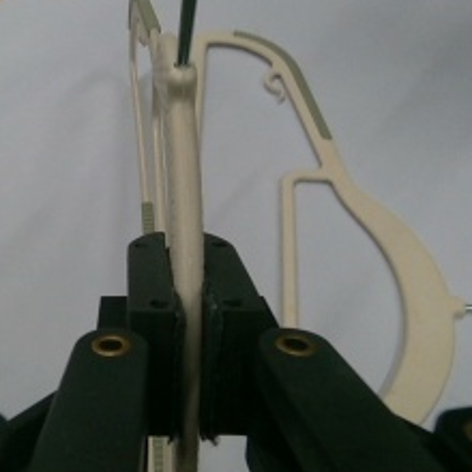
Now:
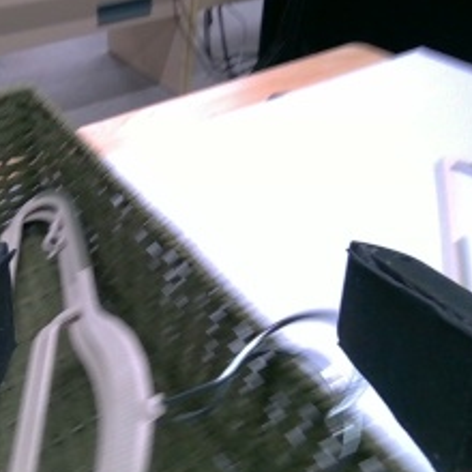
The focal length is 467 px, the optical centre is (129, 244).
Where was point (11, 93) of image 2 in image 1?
out of view
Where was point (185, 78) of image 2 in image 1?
out of view
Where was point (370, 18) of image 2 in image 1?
out of view
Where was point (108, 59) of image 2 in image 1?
out of view
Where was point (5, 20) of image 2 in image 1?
out of view
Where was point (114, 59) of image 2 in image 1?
out of view
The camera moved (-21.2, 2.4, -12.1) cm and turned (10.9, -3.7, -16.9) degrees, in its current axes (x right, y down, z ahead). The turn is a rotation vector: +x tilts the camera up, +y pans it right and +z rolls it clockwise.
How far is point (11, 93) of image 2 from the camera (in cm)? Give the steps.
Same point in image 1: out of view, so can't triangulate
Depth by eye ≈ 32.3 cm
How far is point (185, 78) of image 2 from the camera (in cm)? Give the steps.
Same point in image 1: out of view, so can't triangulate
Depth by eye ≈ 178.4 cm
